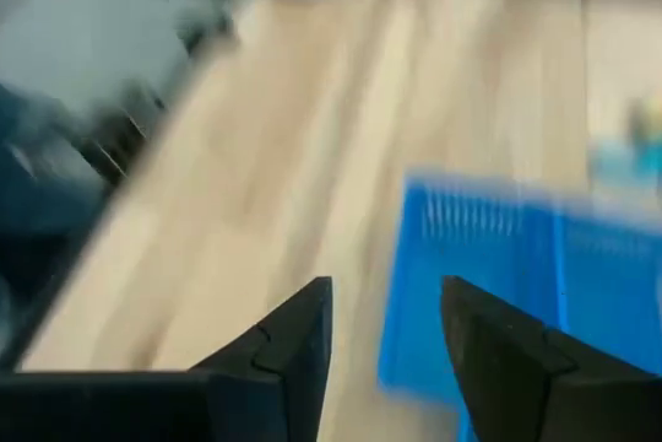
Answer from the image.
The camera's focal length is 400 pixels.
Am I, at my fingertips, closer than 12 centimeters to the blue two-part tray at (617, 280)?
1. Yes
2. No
2
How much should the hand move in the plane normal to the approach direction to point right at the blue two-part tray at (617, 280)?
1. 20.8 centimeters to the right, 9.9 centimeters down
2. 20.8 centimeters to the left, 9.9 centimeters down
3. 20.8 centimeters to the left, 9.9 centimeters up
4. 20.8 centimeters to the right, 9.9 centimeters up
1
